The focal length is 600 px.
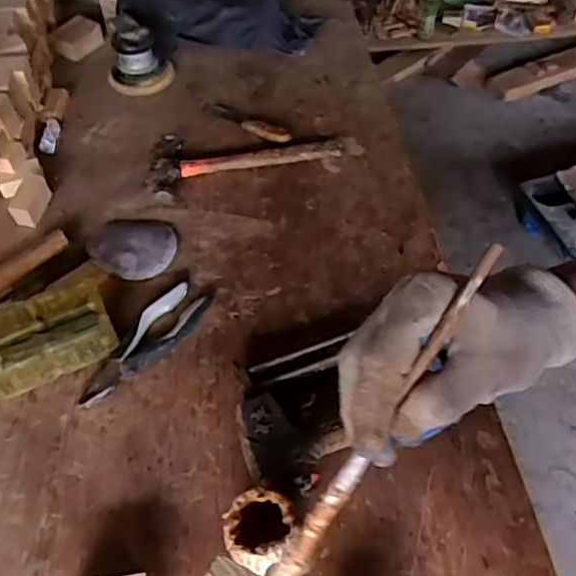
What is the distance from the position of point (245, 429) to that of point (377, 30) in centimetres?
185.1

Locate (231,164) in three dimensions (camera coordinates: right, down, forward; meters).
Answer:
(-0.085, -0.188, 0.919)

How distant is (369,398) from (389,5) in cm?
212.6

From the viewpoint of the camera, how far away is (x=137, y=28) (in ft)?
3.262

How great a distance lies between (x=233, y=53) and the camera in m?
1.109

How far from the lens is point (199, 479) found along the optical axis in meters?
0.650

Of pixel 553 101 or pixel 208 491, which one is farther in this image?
pixel 553 101

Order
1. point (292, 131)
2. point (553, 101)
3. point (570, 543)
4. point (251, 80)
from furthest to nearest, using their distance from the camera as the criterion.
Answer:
1. point (553, 101)
2. point (570, 543)
3. point (251, 80)
4. point (292, 131)

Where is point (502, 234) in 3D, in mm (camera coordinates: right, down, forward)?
(640, -159, 1797)

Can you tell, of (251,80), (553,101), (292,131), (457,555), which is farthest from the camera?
(553,101)

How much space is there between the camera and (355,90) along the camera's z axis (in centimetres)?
104.4

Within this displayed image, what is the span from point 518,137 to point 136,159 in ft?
5.010

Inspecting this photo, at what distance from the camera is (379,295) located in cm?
78.1

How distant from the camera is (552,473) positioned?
138.6 centimetres

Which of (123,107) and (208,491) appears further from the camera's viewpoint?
(123,107)

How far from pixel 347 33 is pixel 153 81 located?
0.369 metres

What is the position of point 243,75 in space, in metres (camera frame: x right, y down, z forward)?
(-0.081, -0.389, 1.107)

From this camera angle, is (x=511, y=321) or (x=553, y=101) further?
(x=553, y=101)

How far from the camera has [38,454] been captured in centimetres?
66.1

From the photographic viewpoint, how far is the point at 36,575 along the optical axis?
23.27 inches

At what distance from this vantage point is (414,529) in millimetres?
603

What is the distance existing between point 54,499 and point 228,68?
2.612ft

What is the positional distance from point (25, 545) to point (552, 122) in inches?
80.65
